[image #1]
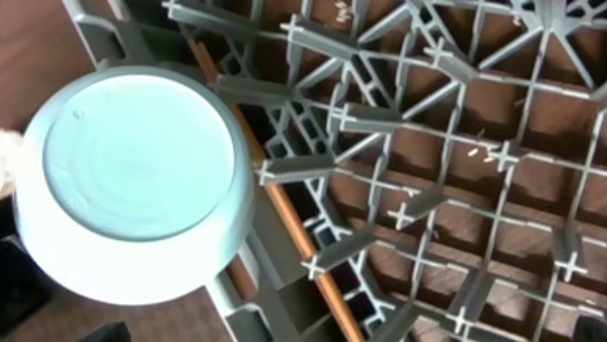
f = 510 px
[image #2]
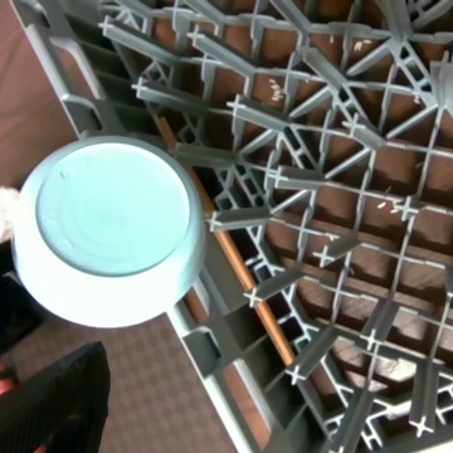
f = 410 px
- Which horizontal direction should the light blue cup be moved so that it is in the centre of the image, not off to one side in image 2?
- right
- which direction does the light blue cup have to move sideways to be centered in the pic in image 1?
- right
